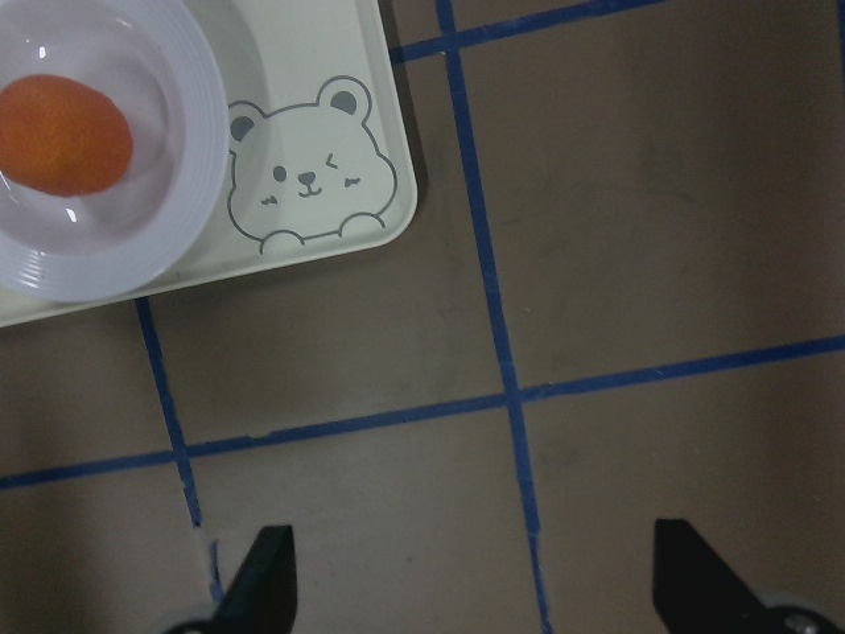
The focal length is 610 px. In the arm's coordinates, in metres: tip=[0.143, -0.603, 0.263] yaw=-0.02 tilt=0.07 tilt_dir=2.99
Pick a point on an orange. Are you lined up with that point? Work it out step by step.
Orange: pixel (66, 139)
Spot straight below the gripper: (471, 361)
Gap right in the picture ≈ -0.230 m
Gap up in the picture ≈ 0.144 m
Picture right, in the arm's axes = (cos(yaw), sin(yaw)) = (cos(-0.02), sin(-0.02)) = (1.000, -0.020)
Picture up, in the arm's axes = (-sin(yaw), cos(yaw)) = (0.020, 1.000)
Move = gap right * picture right + gap up * picture up = -0.230 * (1.000, -0.020) + 0.144 * (0.020, 1.000) = (-0.227, 0.149) m
New position = tip + move = (0.143, -0.603) + (-0.227, 0.149) = (-0.084, -0.454) m
Distance to move = sqrt((-0.227)^2 + 0.149^2) = 0.272 m
Lined up (within 0.02 m)? 0.272 >= 0.02, so no
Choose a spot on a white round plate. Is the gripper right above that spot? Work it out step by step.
White round plate: pixel (95, 247)
Spot straight below the gripper: (471, 361)
Gap right in the picture ≈ -0.257 m
Gap up in the picture ≈ 0.084 m
Picture right, in the arm's axes = (cos(yaw), sin(yaw)) = (cos(-0.02), sin(-0.02)) = (1.000, -0.020)
Picture up, in the arm's axes = (-sin(yaw), cos(yaw)) = (0.020, 1.000)
Move = gap right * picture right + gap up * picture up = -0.257 * (1.000, -0.020) + 0.084 * (0.020, 1.000) = (-0.255, 0.089) m
New position = tip + move = (0.143, -0.603) + (-0.255, 0.089) = (-0.112, -0.514) m
Distance to move = sqrt((-0.255)^2 + 0.089^2) = 0.270 m
Lined up (within 0.02 m)? 0.270 >= 0.02, so no
